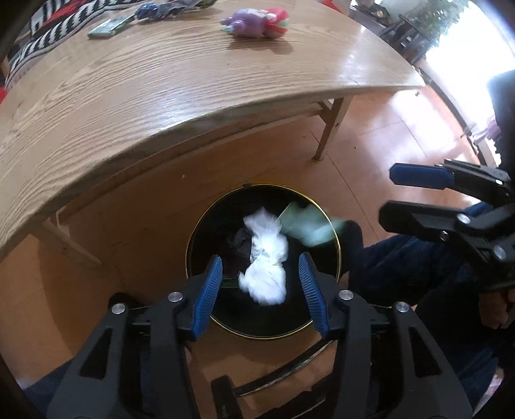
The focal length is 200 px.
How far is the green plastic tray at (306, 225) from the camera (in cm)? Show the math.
Actual size: about 6.4 cm
Edges: (300, 242), (317, 208)
Size in pixels = sqrt((317 - 300)^2 + (242 - 208)^2) = 38 px
Distance from the camera = focal length * actual size / size in pixels = 200 * 6.4 / 38 = 33.7 cm
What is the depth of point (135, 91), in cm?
11.7
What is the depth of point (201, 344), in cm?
43.1
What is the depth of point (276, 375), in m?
0.355
